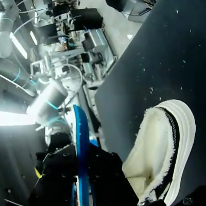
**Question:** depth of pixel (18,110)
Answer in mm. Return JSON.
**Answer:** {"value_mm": 2924}

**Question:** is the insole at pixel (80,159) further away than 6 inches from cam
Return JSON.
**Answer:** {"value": false}

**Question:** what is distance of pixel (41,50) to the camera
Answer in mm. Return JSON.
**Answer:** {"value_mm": 4445}

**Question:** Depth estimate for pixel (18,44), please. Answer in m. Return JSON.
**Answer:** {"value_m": 2.747}

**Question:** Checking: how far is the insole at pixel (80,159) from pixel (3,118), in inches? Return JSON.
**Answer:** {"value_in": 92.4}

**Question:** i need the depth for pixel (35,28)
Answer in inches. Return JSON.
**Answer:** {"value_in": 153.5}

